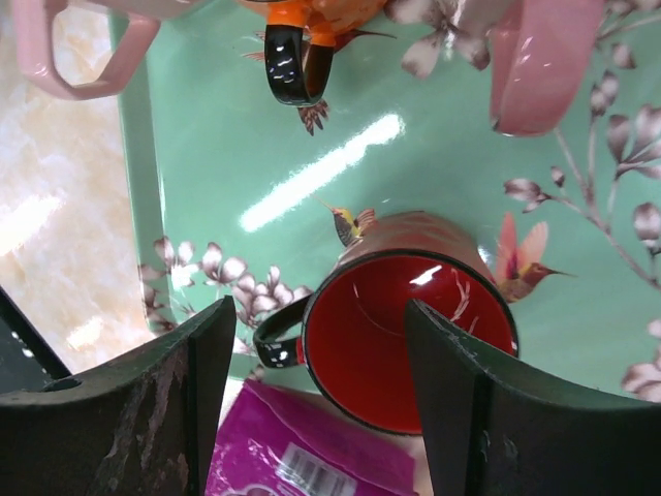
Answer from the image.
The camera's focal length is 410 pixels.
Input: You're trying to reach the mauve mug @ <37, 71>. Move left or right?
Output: Relative to the end effector, the mauve mug @ <37, 71> falls on the left.
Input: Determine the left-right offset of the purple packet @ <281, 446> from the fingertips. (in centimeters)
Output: Seen from the wrist camera, the purple packet @ <281, 446> is offset from the fingertips by 2.6 centimeters to the left.
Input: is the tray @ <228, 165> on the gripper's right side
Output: No.
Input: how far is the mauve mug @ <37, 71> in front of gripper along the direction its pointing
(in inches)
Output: Looking down the gripper's axis, the fingertips are behind the mauve mug @ <37, 71> by 2.8 inches.
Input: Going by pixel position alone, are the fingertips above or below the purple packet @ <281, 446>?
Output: The fingertips appear above the purple packet @ <281, 446> in the photo.
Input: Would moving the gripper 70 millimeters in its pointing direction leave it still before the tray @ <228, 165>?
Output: Yes.
